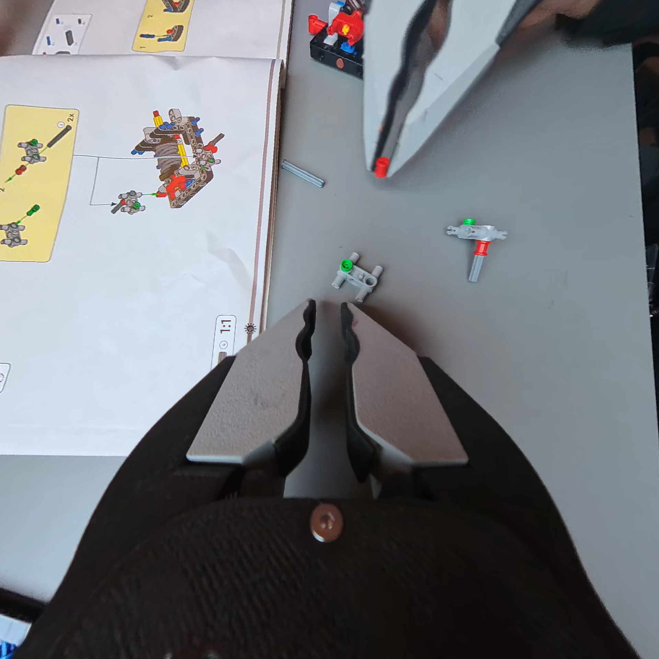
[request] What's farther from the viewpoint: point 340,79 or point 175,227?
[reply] point 340,79
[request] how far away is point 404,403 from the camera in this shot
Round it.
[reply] 8 cm
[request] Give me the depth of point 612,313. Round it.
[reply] 16 cm
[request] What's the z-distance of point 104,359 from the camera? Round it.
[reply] 15 cm
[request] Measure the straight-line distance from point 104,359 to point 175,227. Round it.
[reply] 9 cm
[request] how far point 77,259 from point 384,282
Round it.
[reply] 18 cm
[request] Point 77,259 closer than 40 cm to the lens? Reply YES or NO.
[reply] YES
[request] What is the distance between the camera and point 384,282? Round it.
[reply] 17 cm
